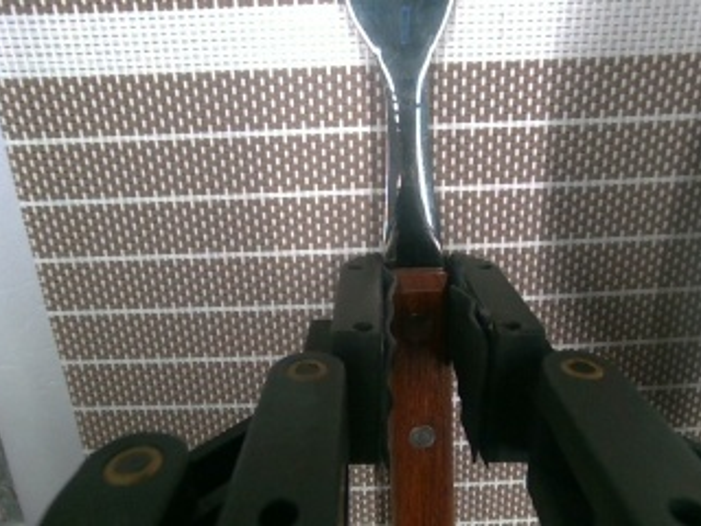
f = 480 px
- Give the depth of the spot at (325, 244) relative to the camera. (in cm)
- 10.7 cm
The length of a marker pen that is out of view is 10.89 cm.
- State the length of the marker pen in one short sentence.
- The marker pen is 10.89 cm long.
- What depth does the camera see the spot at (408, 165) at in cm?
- 10.2 cm
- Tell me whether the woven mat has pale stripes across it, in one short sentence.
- Yes, the woven mat has pale stripes across it.
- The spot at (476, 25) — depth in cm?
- 9.3 cm
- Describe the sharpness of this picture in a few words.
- Slightly soft and grainy
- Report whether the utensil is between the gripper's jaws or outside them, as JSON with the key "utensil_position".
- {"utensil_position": "between the jaws"}
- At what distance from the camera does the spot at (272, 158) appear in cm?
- 10.1 cm
